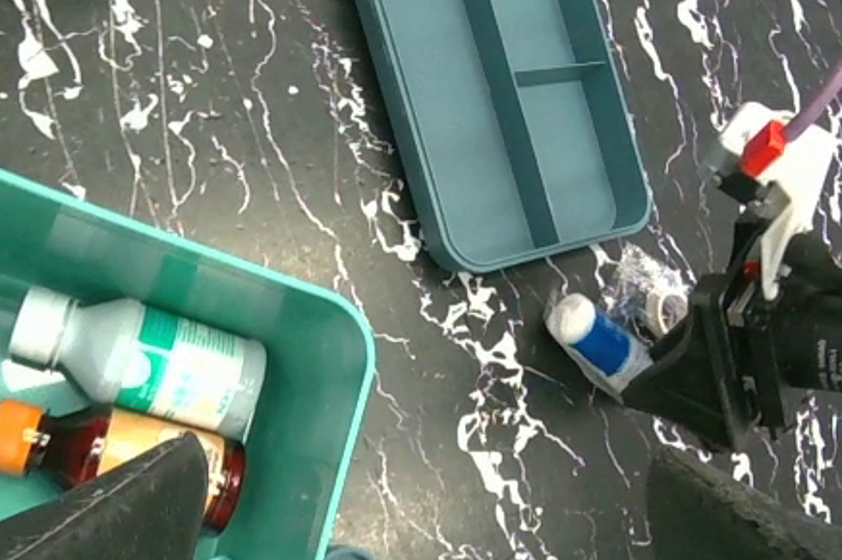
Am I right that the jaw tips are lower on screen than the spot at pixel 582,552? No.
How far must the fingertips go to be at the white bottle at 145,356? The white bottle at 145,356 lies roughly 7.7 inches from the fingertips.
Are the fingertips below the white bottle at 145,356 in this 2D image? Yes.
